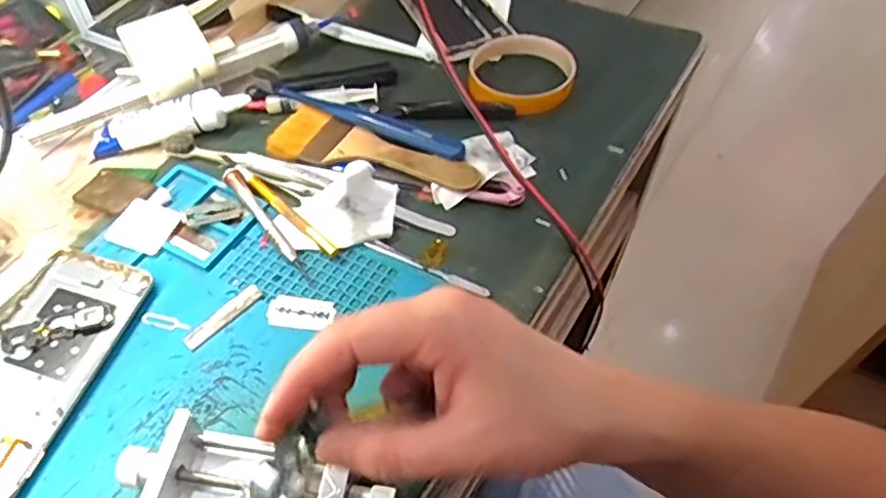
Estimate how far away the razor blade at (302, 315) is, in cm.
39.6
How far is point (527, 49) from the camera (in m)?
0.499
